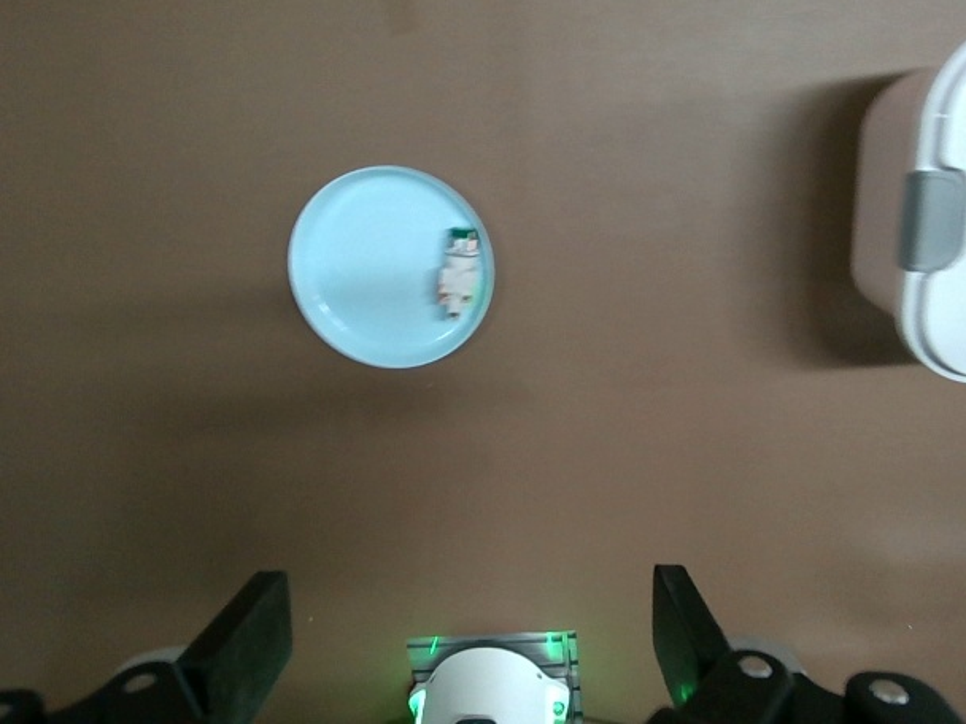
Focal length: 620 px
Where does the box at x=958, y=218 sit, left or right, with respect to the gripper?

Looks like right.

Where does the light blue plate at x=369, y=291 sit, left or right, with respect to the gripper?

Looks like left.

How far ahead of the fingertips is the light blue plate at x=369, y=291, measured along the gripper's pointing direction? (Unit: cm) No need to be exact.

Estimated 42cm.

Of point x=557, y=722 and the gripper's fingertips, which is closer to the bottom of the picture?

Point x=557, y=722 is closer to the bottom edge than the gripper's fingertips.

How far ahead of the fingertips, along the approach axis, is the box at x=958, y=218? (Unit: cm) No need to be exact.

Roughly 24cm ahead of the tips.

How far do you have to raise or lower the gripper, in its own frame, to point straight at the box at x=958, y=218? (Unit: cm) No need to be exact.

Move 13cm up.

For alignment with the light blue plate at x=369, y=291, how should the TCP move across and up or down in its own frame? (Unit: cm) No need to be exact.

It's 13cm left and 8cm up.

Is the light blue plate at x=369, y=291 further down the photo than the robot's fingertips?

No.

